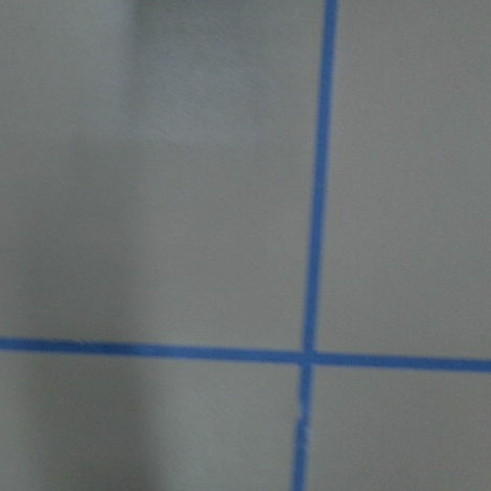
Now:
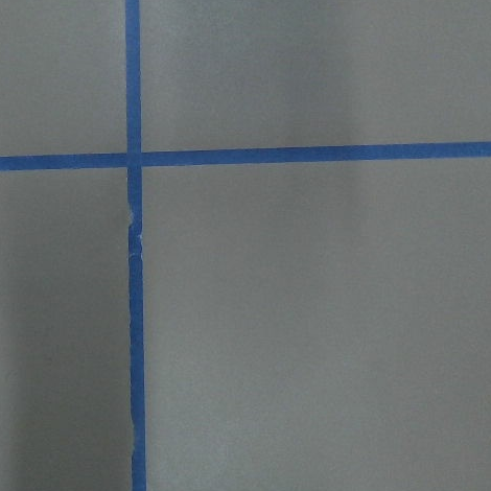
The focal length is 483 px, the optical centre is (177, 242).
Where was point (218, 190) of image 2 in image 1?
[396, 389]
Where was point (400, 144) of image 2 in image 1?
out of view
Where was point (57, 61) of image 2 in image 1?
[251, 259]
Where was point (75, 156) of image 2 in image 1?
[264, 349]
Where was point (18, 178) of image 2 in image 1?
[208, 366]
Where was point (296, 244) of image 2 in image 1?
[464, 442]
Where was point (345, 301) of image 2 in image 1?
out of view
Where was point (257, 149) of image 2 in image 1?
[433, 353]
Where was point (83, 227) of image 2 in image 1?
[268, 417]
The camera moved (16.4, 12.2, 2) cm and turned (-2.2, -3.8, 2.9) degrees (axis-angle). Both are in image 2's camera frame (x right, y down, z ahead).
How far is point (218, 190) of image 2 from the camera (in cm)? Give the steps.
Same point in image 1: (396, 389)
Lens distortion: small
Corrected for the turn = (396, 389) rotated by (2.2, 3.8, -2.9) degrees = (440, 361)
Disparity in x = 440 − 218 = 222 px
Pixels from centre = 440 − 177 = 263 px
Depth = (focal length × move right − pixels from centre × move ahead) / disparity = (483 × 16.4 − 263 × 2) / 222 = (7921.2 − 526) / 222 = 7395.2 / 222 = 33.3 cm
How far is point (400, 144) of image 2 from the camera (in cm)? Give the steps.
Same point in image 1: out of view, so can't triangulate
Depth ≈ 32.5 cm
